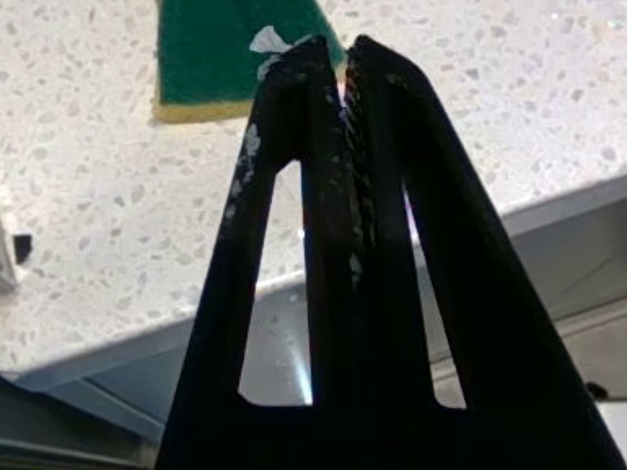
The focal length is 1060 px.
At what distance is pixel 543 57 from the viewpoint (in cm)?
31.3

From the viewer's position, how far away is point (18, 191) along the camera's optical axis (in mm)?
307

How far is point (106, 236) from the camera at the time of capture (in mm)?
305

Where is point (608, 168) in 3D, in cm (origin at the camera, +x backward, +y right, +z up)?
(-30.7, 8.3, 2.0)

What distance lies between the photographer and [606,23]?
317mm

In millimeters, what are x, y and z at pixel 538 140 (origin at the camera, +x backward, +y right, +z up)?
(-307, 64, 28)

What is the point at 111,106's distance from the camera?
0.312 meters

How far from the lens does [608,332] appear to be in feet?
3.863

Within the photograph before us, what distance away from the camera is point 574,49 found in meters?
0.314

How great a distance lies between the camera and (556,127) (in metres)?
0.309

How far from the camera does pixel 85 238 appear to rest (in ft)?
0.999

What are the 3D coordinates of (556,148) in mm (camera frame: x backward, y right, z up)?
(-307, 69, 25)
